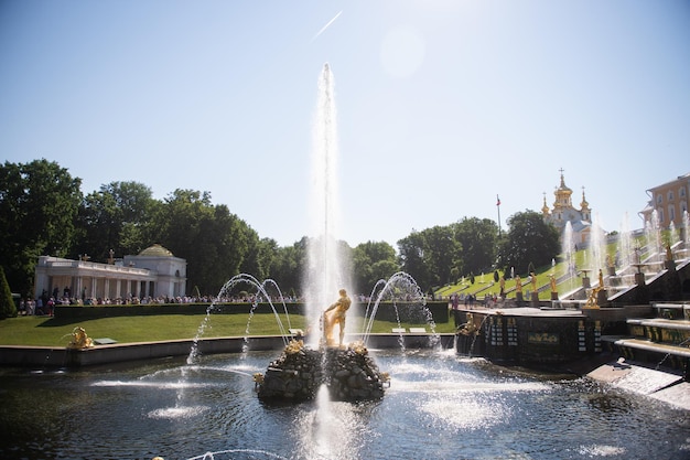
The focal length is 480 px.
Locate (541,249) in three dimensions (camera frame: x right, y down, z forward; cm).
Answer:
(3254, 328, 7938)

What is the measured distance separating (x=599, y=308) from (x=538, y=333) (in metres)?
3.17

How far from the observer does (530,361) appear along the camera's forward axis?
2503 centimetres

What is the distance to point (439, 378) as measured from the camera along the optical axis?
66.3ft

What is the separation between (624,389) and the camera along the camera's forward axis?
58.2 feet

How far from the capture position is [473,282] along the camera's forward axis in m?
79.6

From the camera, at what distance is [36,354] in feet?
77.8

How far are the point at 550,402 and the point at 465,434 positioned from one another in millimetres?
4836

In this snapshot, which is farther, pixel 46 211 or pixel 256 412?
pixel 46 211

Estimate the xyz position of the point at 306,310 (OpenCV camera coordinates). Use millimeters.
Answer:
(-3496, 7397, 44125)

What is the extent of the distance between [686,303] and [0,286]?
44.2 m

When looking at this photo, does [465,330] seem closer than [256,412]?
No

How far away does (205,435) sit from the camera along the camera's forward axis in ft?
41.8

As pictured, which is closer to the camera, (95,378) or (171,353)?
(95,378)

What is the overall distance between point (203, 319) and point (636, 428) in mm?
33579

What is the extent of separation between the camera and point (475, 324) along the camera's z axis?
2922 cm

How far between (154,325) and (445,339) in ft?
69.7

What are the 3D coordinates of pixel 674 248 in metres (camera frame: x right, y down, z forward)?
(27.57, 1.57, 40.22)

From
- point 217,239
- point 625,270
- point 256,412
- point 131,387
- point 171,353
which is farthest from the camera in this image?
point 217,239

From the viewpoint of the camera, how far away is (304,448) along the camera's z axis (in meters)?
11.7

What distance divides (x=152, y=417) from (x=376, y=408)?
6.87 meters

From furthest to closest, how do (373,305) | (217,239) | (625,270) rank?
1. (217,239)
2. (373,305)
3. (625,270)

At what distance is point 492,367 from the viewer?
76.8ft
